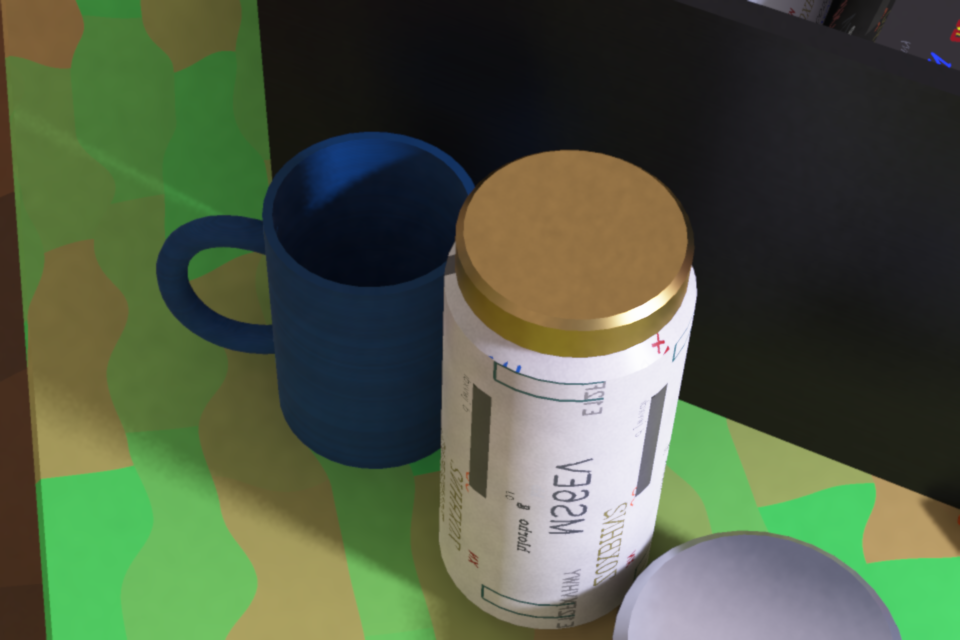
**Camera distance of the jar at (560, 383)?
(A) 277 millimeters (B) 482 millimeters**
B

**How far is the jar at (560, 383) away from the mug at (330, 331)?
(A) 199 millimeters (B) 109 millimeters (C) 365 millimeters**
B

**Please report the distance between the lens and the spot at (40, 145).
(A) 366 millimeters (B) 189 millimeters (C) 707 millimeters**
C

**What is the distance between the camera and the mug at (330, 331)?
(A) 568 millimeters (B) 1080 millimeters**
A

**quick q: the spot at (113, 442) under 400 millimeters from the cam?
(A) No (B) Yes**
A

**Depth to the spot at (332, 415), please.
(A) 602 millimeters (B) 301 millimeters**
A

